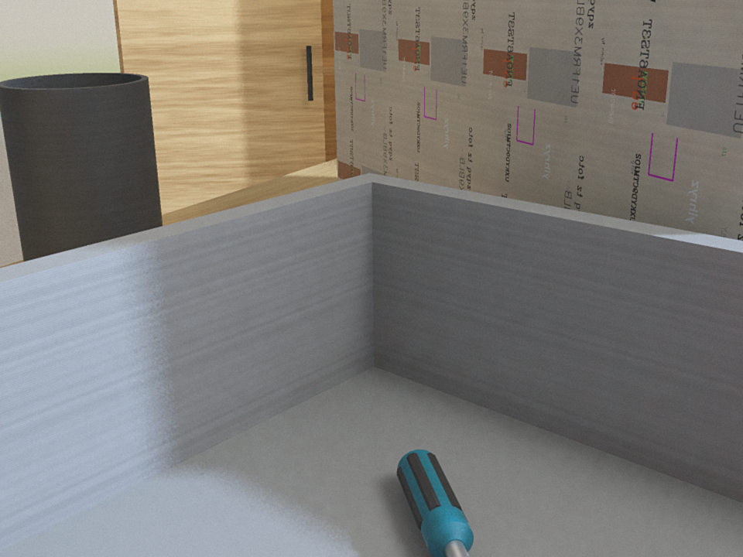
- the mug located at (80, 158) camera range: 0.380 m
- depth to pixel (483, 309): 0.285 m
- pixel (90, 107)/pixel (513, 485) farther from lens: Pixel (90, 107)
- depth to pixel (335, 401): 0.301 m
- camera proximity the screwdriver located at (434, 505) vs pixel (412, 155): The screwdriver located at (434, 505)
